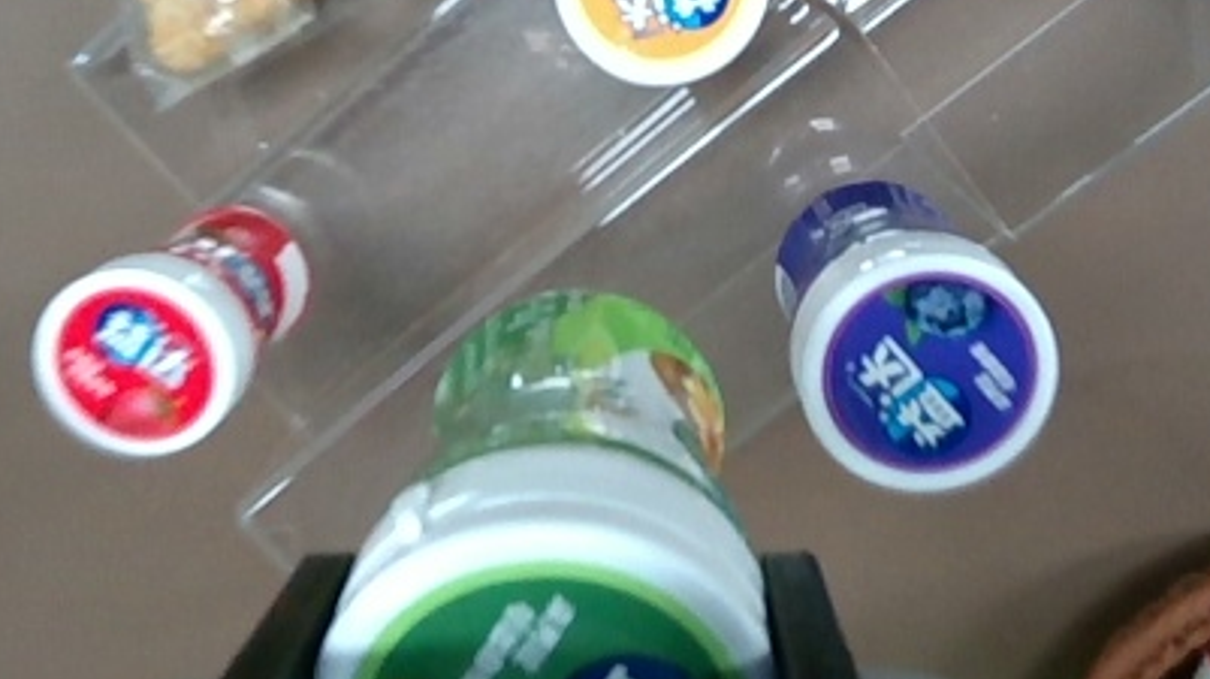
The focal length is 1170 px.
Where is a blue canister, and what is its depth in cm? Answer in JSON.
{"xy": [921, 348], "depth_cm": 24.5}
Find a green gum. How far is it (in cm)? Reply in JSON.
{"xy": [544, 677], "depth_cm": 12.9}
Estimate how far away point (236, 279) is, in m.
0.34
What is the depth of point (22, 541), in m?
0.52
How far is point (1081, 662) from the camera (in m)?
0.51
